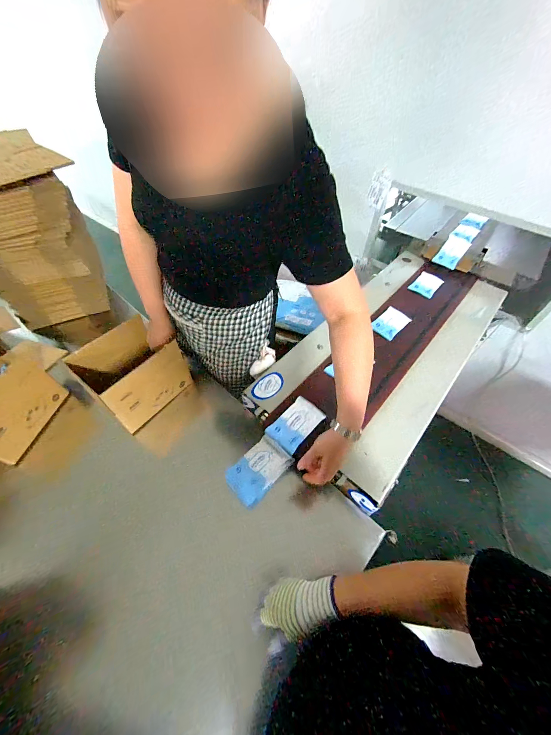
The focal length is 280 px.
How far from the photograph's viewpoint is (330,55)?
114.2 cm

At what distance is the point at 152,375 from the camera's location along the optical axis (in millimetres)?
749

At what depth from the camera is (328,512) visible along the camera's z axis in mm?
799

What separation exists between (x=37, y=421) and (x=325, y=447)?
31.64 inches

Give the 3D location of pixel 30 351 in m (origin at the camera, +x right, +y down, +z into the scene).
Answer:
(-0.704, -0.047, 0.803)

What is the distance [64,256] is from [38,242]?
0.073 metres

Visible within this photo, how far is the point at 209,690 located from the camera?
646 millimetres

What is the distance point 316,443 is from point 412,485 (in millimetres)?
821

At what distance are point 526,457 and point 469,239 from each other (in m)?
1.467

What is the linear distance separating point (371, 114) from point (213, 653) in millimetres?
1919

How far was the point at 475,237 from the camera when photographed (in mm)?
1386

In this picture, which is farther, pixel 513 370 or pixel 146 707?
pixel 513 370

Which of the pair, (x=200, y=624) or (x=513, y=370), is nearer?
(x=200, y=624)

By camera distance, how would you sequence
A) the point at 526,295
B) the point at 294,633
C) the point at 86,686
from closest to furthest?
the point at 294,633, the point at 86,686, the point at 526,295

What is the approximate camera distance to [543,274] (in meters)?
1.231

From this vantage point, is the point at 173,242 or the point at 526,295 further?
the point at 526,295

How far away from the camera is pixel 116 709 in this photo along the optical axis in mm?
564

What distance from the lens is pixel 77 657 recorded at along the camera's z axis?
0.569 m

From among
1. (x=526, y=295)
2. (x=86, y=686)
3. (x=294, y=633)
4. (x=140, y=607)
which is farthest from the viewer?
(x=526, y=295)

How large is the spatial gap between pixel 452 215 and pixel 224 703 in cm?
196.4

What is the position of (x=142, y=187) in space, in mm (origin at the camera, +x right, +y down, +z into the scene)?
(-251, -340, 530)

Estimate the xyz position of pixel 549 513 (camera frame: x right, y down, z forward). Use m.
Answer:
(0.862, 0.458, 0.882)

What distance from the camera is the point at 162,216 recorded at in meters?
0.574
